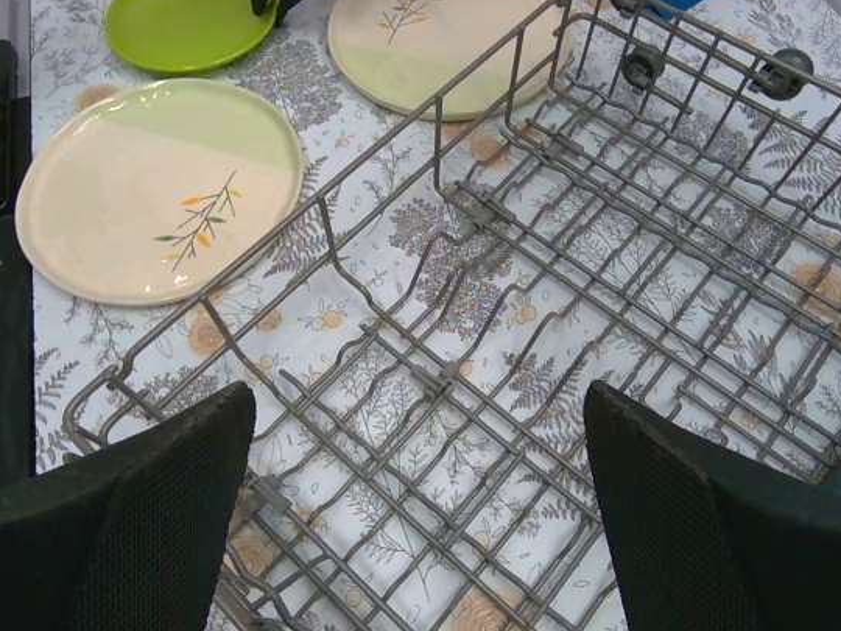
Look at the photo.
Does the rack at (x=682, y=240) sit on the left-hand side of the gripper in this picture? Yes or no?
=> no
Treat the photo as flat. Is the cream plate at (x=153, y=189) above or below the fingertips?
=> In the photo, the cream plate at (x=153, y=189) is above the fingertips.
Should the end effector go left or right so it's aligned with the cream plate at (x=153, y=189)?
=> Left, judging by the image.
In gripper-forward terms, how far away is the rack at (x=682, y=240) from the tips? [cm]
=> Around 23.4 centimetres forward.
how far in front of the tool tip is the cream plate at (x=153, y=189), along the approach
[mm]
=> Roughly 284 millimetres ahead of the tips.
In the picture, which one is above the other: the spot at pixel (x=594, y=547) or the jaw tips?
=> In the picture, the jaw tips are above the spot at pixel (x=594, y=547).
